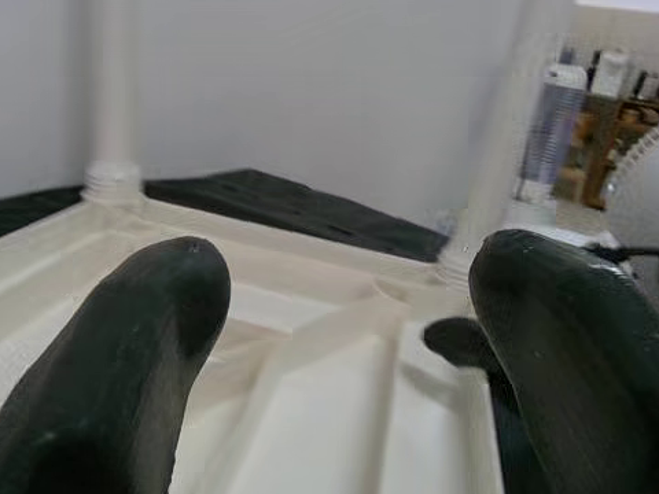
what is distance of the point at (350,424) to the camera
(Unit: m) 0.313 m
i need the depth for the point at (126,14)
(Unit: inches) 19.5 in
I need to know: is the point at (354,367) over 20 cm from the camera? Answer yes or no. yes
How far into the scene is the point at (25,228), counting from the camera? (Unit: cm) 45.4 cm
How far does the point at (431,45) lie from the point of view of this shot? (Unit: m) 0.828 m
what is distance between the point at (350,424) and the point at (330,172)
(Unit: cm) 57.5 cm
